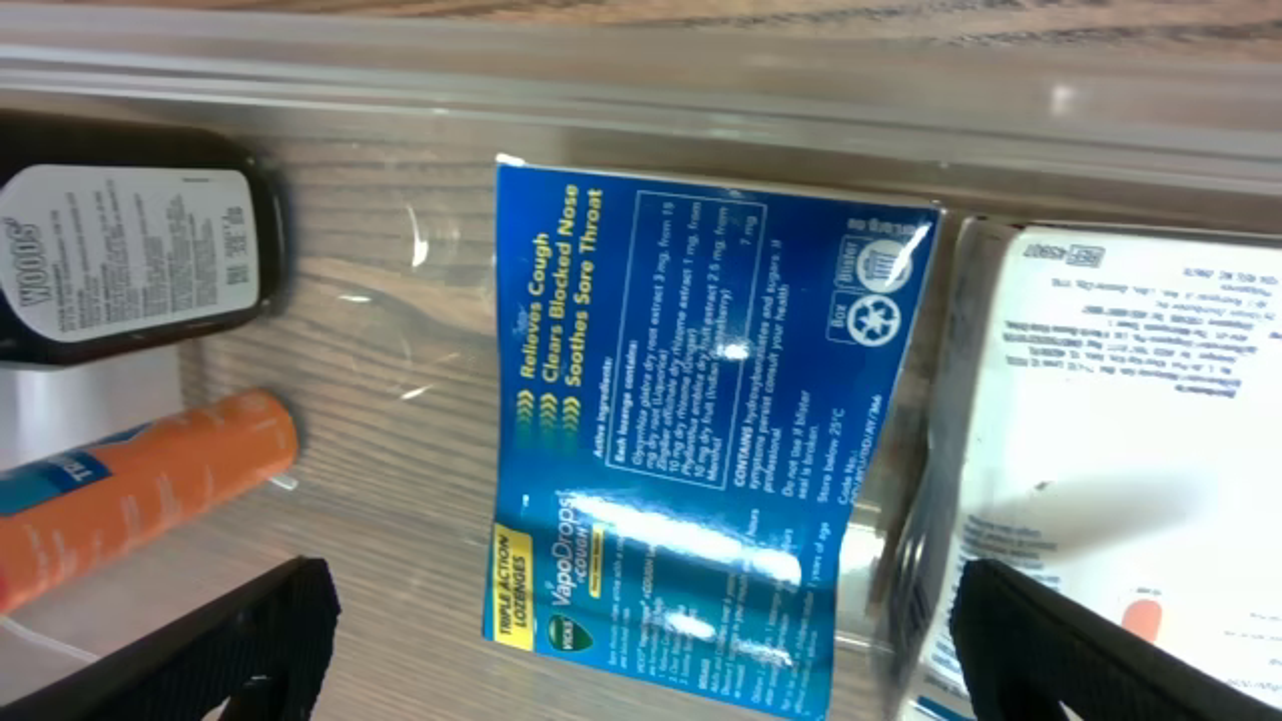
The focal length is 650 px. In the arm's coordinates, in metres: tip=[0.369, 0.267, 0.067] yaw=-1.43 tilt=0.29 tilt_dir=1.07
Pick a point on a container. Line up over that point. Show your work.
Container: at (375, 107)
Where the gripper would land: (678, 489)
Gap right in the picture ~ -0.089 m
Gap up in the picture ~ 0.077 m
Picture right, in the arm's axes = (cos(yaw), sin(yaw)) = (cos(-1.43), sin(-1.43)) = (0.140, -0.990)
Picture up, in the arm's axes = (-sin(yaw), cos(yaw)) = (0.990, 0.140)
Move = gap right * picture right + gap up * picture up = -0.089 * (0.140, -0.990) + 0.077 * (0.990, 0.140) = (0.064, 0.099) m
Goal = tip + move = (0.369, 0.267) + (0.064, 0.099) = (0.433, 0.366) m
Distance to move = sqrt(0.064**2 + 0.099**2) = 0.118 m
Lined up before the move (within 0.02 m)? 0.118 >= 0.02, so no
